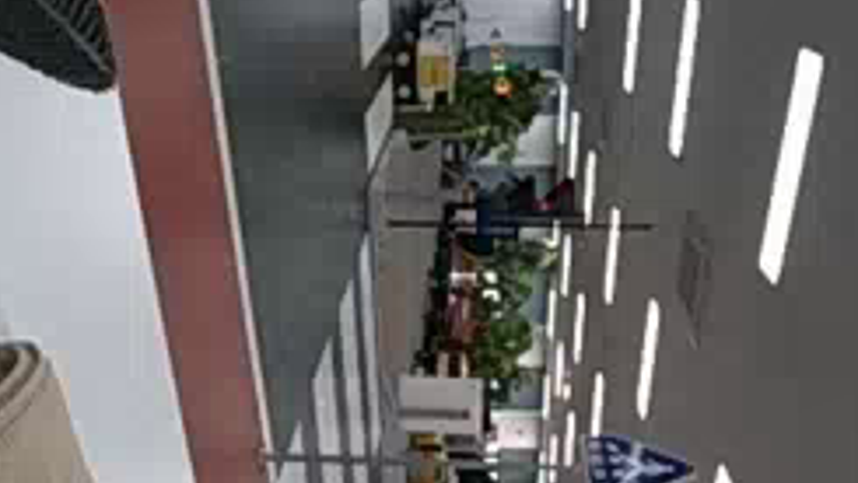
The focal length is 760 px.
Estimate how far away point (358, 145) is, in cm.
634.9
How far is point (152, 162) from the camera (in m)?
2.513
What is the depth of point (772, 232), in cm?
419.1
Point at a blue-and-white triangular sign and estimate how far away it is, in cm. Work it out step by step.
Pixel: (635, 474)
Edges: (586, 472), (695, 472)
Apparent size = 695 - 586 = 109 px
Actual size ~ 46.8 cm
Distance = focal length * actual size / apparent size = 760 * 46.8 / 109 = 326.3 cm
